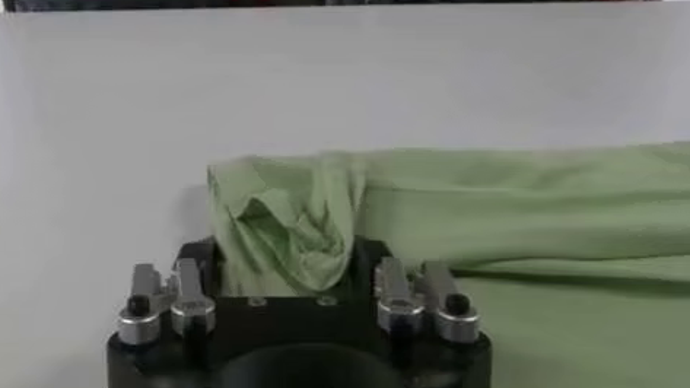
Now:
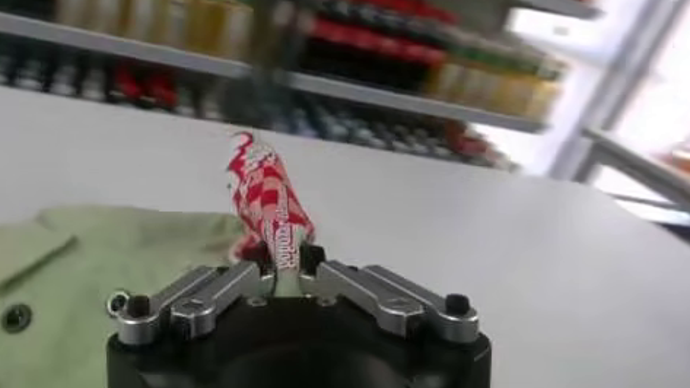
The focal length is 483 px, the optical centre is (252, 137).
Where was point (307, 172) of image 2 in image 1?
[428, 34]
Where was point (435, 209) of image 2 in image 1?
[598, 46]
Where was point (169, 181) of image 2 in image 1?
[276, 58]
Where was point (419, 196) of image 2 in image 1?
[574, 37]
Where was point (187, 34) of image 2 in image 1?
out of view
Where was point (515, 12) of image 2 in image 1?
out of view
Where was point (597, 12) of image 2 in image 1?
out of view
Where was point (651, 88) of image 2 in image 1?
out of view
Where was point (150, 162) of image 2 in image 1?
[254, 47]
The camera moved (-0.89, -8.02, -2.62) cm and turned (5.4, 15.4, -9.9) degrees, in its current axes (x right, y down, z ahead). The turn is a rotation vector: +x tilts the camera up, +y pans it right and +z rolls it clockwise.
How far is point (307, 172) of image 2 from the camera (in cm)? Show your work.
In image 1: (428, 34)
Lens distortion: small
Corrected for the turn = (428, 34) rotated by (-5.4, -15.4, 9.9) degrees = (300, 104)
Shift in y = 104 − 172 = -68 px
Pixels from centre = 104 − 137 = -33 px
Depth = (focal length × move down − pixels from centre × move ahead) / shift = (483 × (-8.02) − (-33) × (-2.62)) / (-68) = (-3873.66 − 86.46) / (-68) = -3960.12 / (-68) = 58.2 cm
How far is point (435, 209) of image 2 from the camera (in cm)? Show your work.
In image 1: (598, 46)
Lens distortion: small
Corrected for the turn = (598, 46) rotated by (-5.4, -15.4, 9.9) degrees = (434, 143)
Shift in y = 143 − 209 = -66 px
Pixels from centre = 143 − 137 = 6 px
Depth = (focal length × move down − pixels from centre × move ahead) / shift = (483 × (-8.02) − 6 × (-2.62)) / (-66) = (-3873.66 − (-15.72)) / (-66) = -3857.94 / (-66) = 58.5 cm
